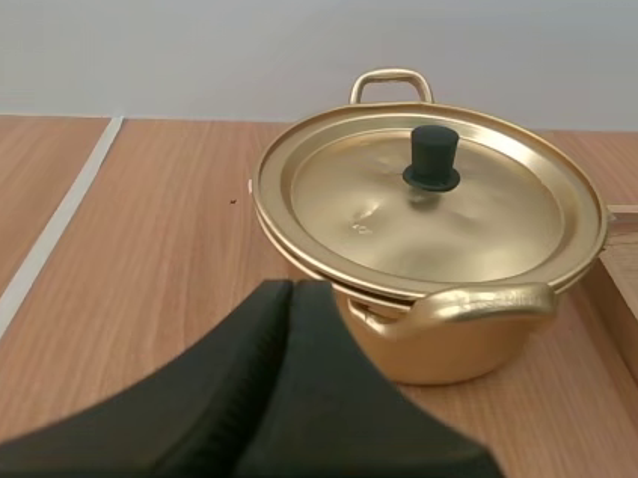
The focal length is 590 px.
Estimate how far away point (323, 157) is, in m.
0.310
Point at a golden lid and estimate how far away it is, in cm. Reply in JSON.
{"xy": [346, 183], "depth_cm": 28.4}
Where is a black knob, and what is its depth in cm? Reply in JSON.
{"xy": [430, 172], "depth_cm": 27.5}
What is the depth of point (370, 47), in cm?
46.0
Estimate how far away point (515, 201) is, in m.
0.279
